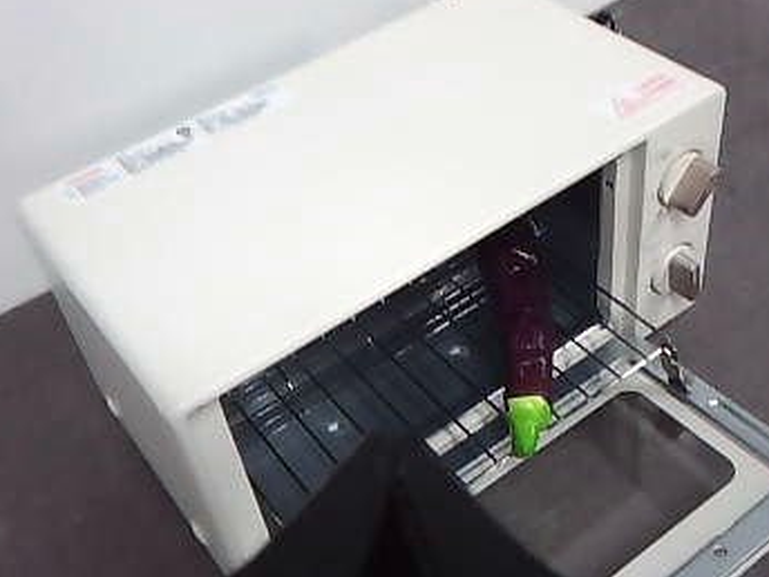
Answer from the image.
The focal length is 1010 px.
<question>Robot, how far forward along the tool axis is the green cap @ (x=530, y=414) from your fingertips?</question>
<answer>15.3 in.</answer>
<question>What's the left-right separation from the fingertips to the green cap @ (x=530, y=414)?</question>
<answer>Roughly 3.0 in to the right for the green cap @ (x=530, y=414).</answer>
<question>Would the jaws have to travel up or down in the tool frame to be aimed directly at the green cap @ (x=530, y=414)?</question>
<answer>For pointing at the green cap @ (x=530, y=414), the required vertical shift in the gripper's frame is down.</answer>
